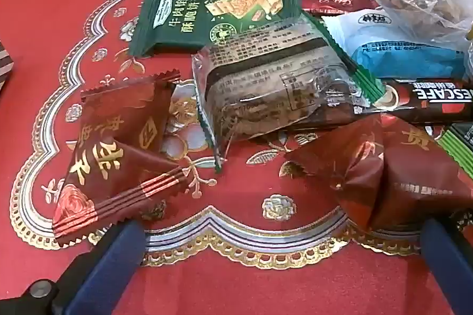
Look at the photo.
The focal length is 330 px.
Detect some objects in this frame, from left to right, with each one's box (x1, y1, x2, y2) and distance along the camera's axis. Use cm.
1. dark red snack packet: [52, 71, 188, 245]; 9.8 cm
2. clear plastic snack packet: [192, 15, 385, 167]; 12.0 cm
3. blue and white packet: [322, 10, 466, 79]; 14.6 cm

